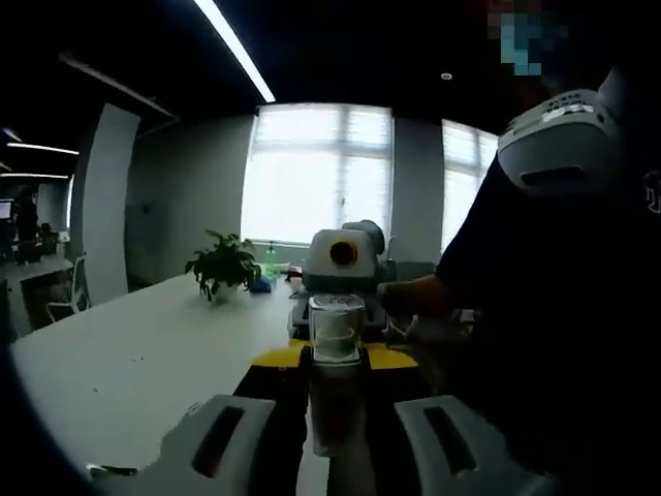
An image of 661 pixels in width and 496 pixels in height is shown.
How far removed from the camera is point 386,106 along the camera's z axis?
2.271 metres

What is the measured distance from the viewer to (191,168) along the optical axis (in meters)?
2.461

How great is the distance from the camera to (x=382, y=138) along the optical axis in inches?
94.39

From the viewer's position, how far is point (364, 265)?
21.7 cm

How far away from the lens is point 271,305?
107.0 centimetres

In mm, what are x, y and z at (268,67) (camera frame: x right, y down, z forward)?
(-761, -2053, 1771)

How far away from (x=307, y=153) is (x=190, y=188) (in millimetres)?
1705

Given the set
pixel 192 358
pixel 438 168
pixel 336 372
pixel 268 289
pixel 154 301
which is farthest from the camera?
pixel 438 168

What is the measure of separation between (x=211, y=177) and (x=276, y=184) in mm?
957

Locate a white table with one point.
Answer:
[134, 362]

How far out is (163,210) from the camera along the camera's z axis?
250.9 centimetres

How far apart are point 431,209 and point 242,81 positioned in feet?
9.451

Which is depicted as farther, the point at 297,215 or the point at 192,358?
the point at 297,215

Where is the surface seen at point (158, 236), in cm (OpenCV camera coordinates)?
(-270.1, -18.3, 254.4)

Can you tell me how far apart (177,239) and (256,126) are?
6.314 feet

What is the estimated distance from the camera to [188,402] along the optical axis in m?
0.336

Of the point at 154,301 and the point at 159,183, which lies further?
the point at 159,183

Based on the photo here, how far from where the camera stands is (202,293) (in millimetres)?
1073
